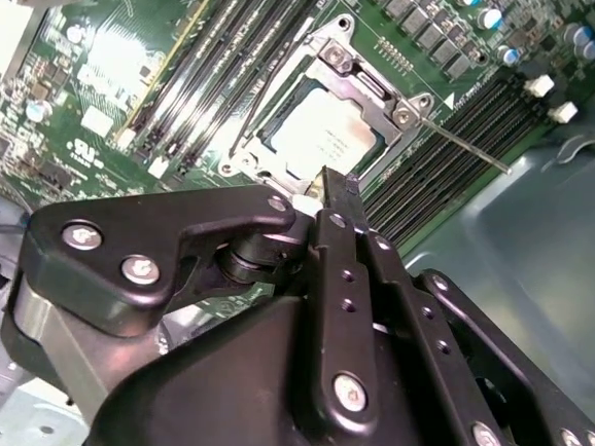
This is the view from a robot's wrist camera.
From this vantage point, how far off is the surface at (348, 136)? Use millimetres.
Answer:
206 millimetres
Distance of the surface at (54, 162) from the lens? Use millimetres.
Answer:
221 millimetres
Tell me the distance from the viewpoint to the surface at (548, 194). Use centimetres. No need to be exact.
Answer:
20 centimetres
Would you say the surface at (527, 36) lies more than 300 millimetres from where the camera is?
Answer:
No
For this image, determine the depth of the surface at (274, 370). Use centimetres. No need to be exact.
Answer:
7 centimetres
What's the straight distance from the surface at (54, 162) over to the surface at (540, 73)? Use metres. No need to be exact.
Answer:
0.25 metres
